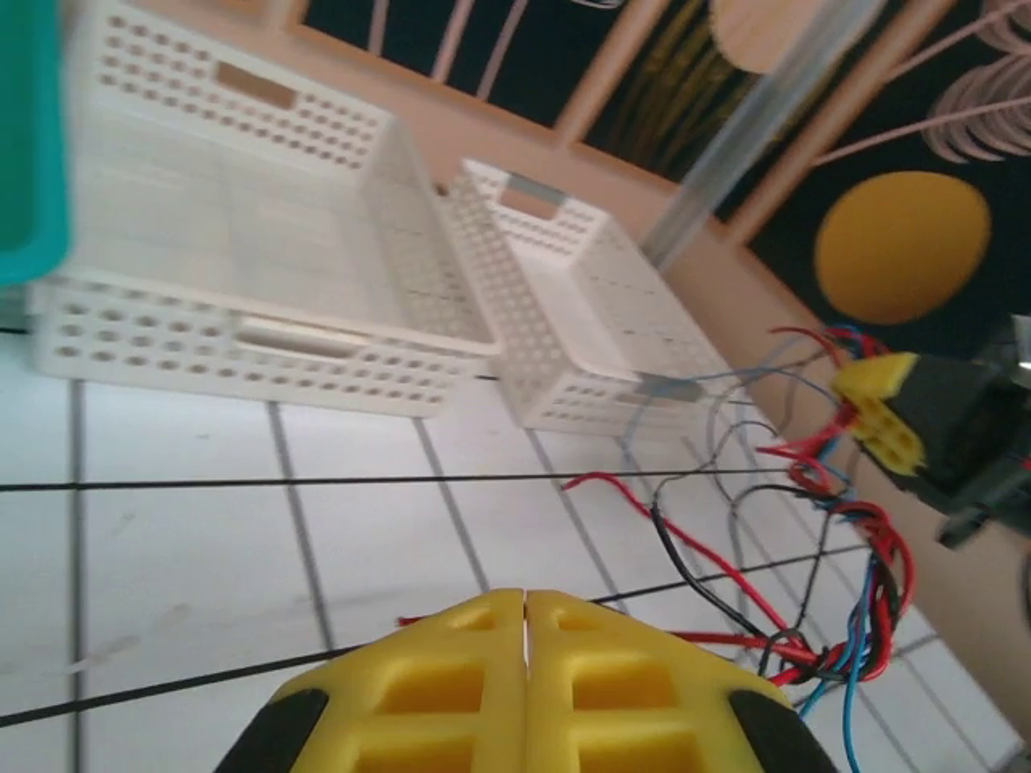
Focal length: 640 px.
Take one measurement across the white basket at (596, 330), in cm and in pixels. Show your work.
Physical span ≈ 30.4 cm
Edges: (460, 176), (656, 436)
Apparent span = √((656 - 460)² + (436 - 176)²) = 326 px
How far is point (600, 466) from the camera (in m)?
0.519
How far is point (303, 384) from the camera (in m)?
0.379
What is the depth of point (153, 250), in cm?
42.2
